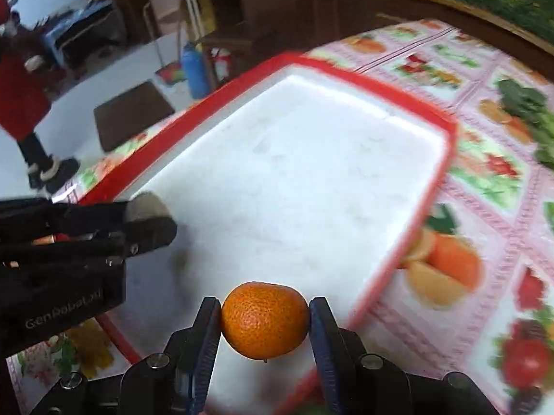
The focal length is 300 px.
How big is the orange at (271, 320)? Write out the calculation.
Physical size ~ 3.4 cm
Edge pixels: (221, 320), (309, 320)
Size in the image = 309 - 221 = 88 px
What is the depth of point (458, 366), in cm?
13.1
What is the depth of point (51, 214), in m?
0.14
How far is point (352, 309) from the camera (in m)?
0.16
